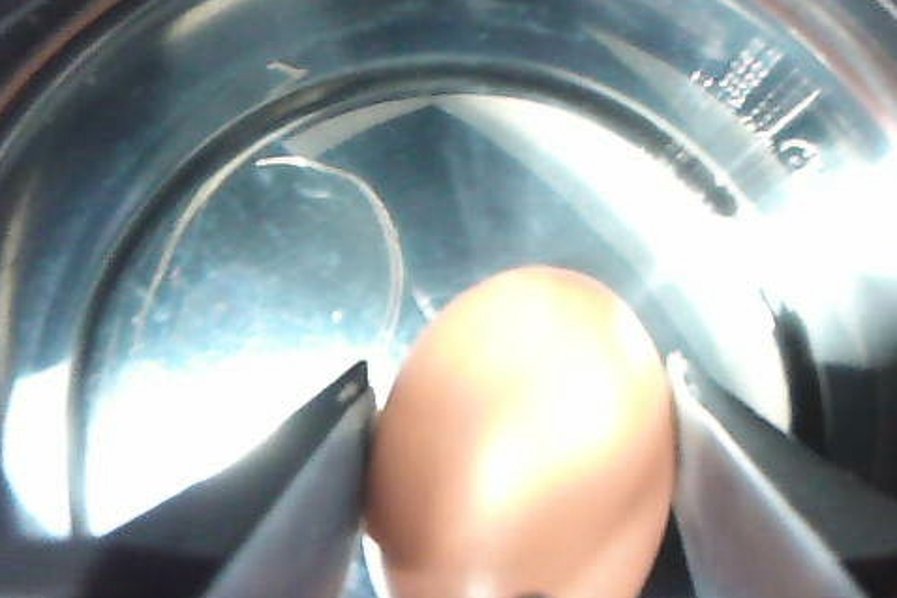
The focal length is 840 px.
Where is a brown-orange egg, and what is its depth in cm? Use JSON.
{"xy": [518, 463], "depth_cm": 10.6}
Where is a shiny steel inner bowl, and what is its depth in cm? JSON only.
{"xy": [282, 240], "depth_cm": 17.8}
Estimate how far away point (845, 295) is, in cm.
16.1
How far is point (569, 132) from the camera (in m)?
0.181
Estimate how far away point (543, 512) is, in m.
0.105
